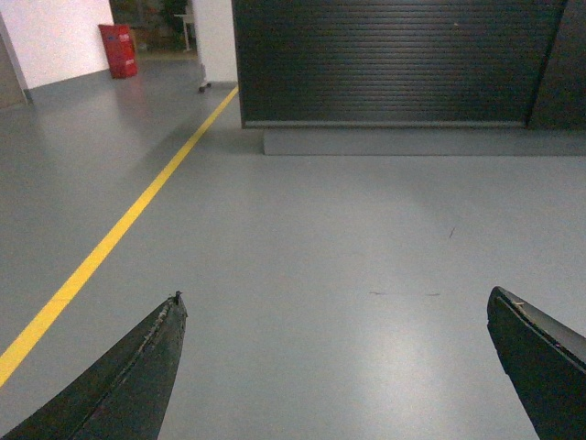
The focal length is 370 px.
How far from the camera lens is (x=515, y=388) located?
0.293ft

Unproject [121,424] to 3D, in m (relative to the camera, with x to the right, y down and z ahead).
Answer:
(-0.035, 0.038, 0.071)

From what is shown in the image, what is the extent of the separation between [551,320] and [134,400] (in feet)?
0.298

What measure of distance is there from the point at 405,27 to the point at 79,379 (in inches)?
70.69

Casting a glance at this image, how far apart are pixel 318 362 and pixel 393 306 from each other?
0.809 ft

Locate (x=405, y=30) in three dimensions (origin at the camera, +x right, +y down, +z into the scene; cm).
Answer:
(43.6, -84.2, 156.2)

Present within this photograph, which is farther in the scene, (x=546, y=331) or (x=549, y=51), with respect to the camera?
(x=549, y=51)

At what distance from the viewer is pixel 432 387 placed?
718 millimetres

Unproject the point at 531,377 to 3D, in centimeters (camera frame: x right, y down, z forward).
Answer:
(5.1, 3.3, 8.2)

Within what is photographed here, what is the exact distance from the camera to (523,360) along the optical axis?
0.084 m

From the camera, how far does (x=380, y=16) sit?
5.116 ft

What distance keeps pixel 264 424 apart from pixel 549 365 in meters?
0.686

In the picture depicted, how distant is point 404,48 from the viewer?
1.591 m

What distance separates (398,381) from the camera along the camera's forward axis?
73.0 cm

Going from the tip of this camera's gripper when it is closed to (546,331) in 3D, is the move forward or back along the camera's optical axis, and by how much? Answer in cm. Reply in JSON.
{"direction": "back", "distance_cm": 2.3}

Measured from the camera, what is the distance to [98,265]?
1.071 m

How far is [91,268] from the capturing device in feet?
3.476

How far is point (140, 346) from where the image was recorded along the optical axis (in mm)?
77

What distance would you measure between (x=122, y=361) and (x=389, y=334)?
2.694ft

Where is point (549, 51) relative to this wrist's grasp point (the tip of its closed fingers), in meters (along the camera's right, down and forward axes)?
(1.049, -0.780, 1.473)
